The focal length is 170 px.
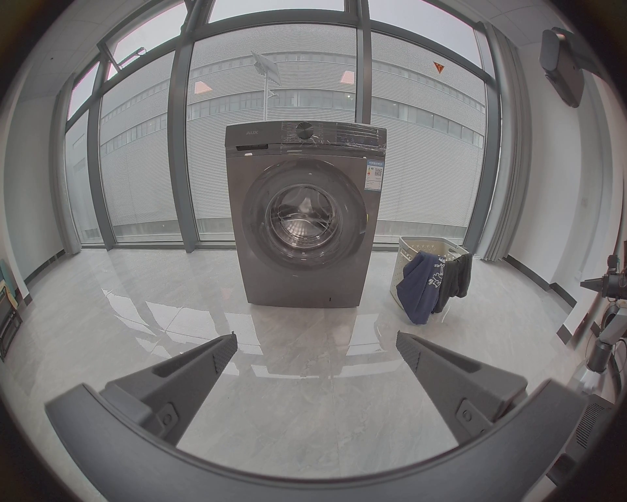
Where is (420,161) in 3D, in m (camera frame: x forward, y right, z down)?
(1.251, 0.949, -0.793)

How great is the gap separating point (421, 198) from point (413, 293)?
1128 millimetres

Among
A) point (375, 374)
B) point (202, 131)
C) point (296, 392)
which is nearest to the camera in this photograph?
point (296, 392)

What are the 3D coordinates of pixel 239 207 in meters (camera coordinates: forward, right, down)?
(0.628, -0.290, -0.170)

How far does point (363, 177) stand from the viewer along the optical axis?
1.896ft

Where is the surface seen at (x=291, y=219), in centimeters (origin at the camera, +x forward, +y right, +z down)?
(65.9, -8.4, -12.2)

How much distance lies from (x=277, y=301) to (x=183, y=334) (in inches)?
19.50

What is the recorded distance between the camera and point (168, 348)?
549 mm

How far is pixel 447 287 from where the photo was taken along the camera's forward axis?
0.715 metres

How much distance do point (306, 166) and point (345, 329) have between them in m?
0.715

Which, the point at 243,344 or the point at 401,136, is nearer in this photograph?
the point at 243,344

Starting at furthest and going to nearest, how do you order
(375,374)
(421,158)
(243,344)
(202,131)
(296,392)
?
1. (421,158)
2. (202,131)
3. (243,344)
4. (375,374)
5. (296,392)

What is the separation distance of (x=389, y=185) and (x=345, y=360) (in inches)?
53.65

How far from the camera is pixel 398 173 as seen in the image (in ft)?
4.268

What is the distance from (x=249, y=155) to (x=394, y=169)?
1246 mm

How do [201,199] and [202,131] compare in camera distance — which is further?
[201,199]

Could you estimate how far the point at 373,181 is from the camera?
0.584 m

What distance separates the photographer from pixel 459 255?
2.594 ft

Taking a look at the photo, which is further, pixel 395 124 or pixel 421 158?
pixel 421 158

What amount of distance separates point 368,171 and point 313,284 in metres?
0.534

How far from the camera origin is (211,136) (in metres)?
1.097

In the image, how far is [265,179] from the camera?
58.3 centimetres

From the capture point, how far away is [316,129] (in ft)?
1.646
